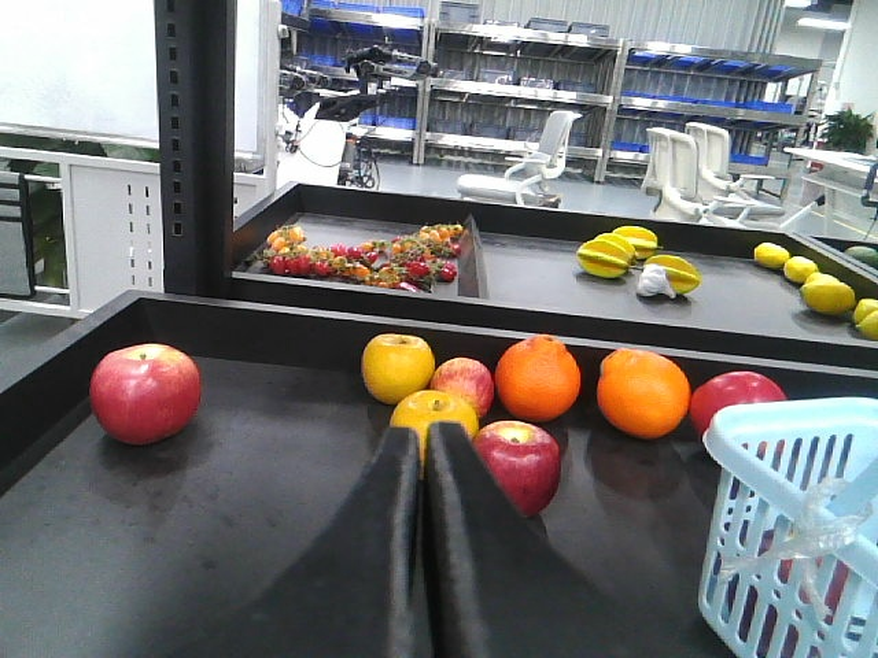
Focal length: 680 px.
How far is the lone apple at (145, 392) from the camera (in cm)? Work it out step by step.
Actual size ≈ 9.2 cm
Endpoints: (145, 344), (145, 443)
Size in pixels = 443 - 344 = 99 px
Distance = focal length * actual size / size in pixels = 680 * 9.2 / 99 = 63.2 cm
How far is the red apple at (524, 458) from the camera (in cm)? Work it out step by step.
Actual size ≈ 7.8 cm
Endpoints: (496, 422), (553, 496)
Size in pixels = sqrt((553 - 496)^2 + (496 - 422)^2) = 93 px
Distance = focal length * actual size / size in pixels = 680 * 7.8 / 93 = 57.0 cm
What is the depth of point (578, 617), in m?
0.064
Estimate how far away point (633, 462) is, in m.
0.702
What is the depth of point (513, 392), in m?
0.737
